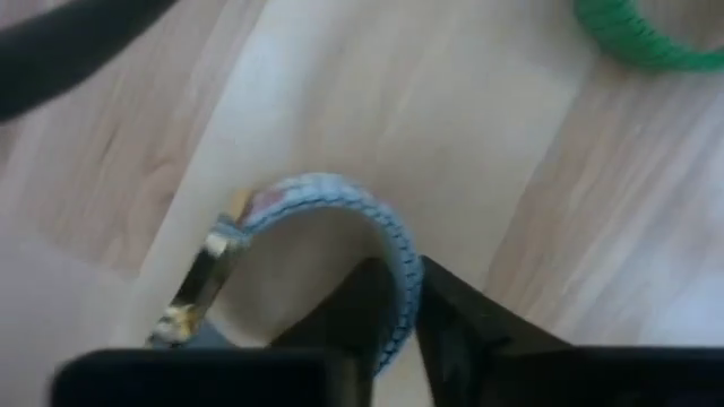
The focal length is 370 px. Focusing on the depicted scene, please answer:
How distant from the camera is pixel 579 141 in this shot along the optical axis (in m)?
0.111

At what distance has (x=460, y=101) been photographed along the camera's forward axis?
0.350 feet

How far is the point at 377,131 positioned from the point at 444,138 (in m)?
0.020

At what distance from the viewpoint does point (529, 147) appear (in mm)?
111

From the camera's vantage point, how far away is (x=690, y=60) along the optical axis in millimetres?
91

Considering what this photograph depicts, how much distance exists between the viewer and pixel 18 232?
0.339 ft

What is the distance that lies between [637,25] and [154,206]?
5.34 inches

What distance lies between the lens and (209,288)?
7.4 centimetres

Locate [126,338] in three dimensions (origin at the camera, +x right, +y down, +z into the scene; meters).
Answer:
(-0.073, 0.040, 0.110)

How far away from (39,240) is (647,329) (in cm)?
19.4

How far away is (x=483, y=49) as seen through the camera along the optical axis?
10.5 centimetres

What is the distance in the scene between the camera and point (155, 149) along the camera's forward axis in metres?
0.102

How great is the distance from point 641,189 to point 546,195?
0.105 ft

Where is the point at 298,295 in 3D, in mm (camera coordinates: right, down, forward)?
(-19, 26, 108)

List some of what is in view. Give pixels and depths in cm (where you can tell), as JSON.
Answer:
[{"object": "pale blue-grey wristband", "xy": [328, 192], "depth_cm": 8.4}, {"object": "gold buckle", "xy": [209, 254]}, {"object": "strap", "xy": [398, 266], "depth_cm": 8.8}]
